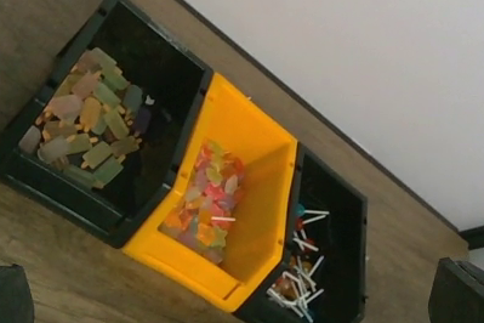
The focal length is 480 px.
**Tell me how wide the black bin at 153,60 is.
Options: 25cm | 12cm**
12cm

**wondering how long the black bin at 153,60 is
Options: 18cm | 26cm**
18cm

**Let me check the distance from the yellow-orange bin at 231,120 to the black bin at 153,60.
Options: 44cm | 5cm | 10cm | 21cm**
10cm

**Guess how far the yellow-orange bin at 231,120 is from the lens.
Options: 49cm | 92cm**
49cm

